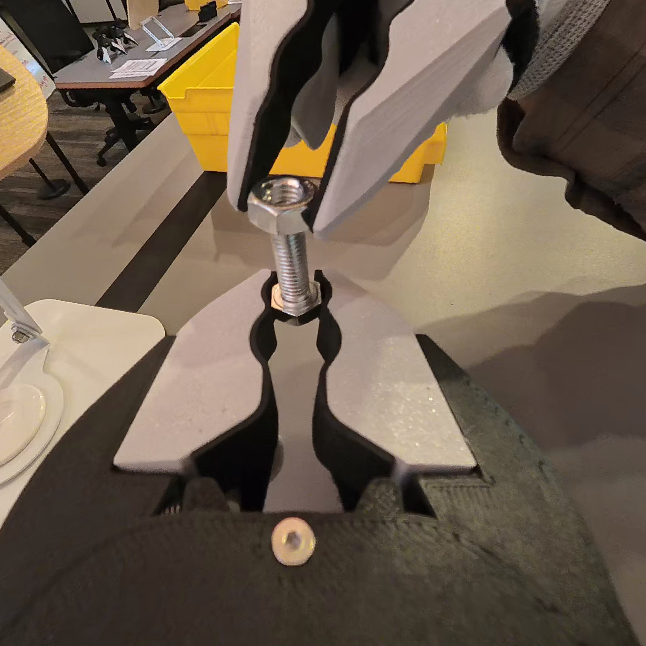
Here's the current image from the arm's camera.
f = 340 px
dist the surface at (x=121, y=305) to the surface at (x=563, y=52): 349 millimetres
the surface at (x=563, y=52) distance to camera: 160 millimetres
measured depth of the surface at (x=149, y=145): 476 millimetres
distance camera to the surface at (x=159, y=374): 79 millimetres
